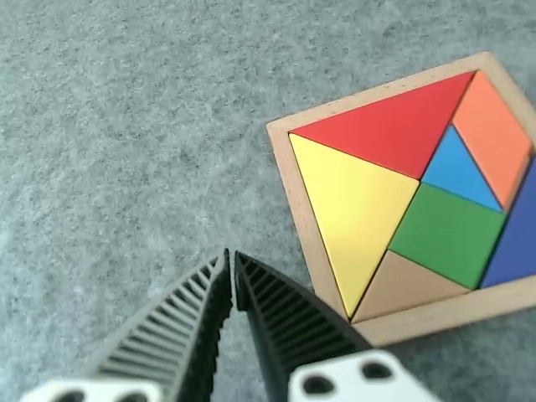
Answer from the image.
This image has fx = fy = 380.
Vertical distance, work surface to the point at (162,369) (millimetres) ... 93
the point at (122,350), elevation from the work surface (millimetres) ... 91
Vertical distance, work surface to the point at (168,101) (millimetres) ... 0
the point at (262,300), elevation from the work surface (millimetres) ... 71
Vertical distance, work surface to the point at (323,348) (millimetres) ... 83
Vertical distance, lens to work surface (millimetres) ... 172
